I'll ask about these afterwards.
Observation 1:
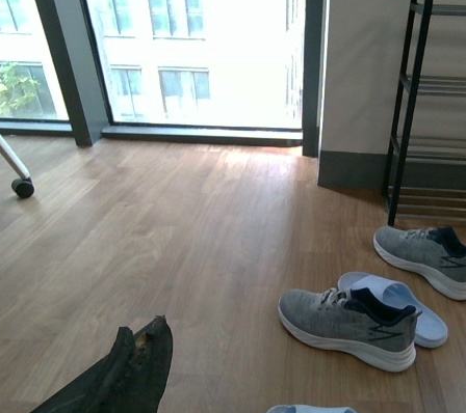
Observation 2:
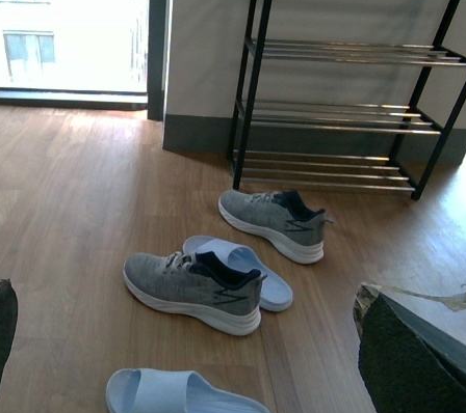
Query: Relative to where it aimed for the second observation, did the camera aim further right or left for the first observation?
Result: left
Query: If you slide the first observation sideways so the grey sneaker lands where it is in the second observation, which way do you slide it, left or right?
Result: left
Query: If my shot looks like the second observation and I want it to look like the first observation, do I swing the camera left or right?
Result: left
